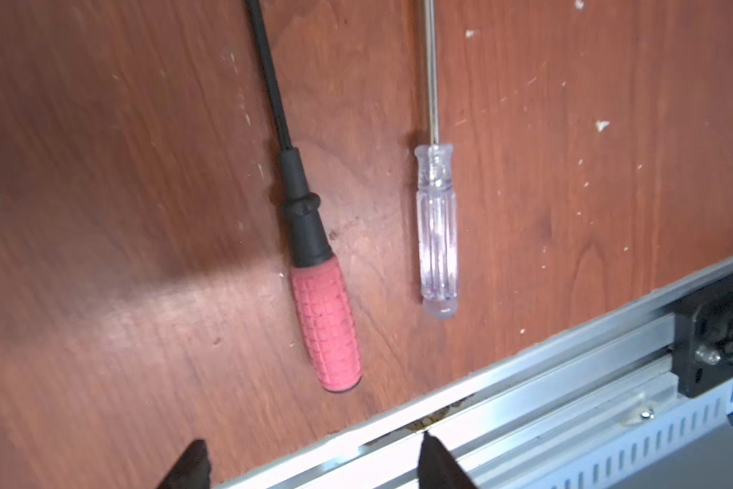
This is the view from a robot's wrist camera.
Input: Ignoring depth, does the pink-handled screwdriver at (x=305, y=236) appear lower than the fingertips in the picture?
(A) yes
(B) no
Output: B
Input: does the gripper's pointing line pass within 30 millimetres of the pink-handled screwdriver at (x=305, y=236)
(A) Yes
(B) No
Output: A
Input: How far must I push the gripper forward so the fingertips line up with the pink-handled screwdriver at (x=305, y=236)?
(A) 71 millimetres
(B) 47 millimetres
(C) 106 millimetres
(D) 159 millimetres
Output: A
